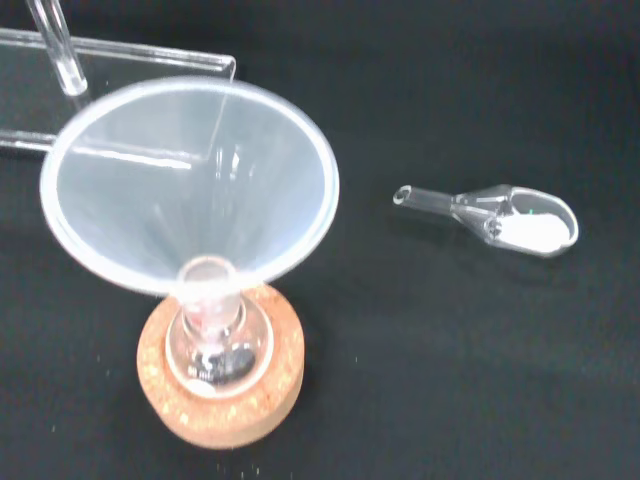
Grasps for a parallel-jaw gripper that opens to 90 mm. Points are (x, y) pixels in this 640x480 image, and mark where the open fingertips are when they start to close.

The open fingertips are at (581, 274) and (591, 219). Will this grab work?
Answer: No

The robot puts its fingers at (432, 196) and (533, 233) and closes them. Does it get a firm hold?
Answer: No

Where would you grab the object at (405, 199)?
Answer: [[470, 255], [492, 176]]

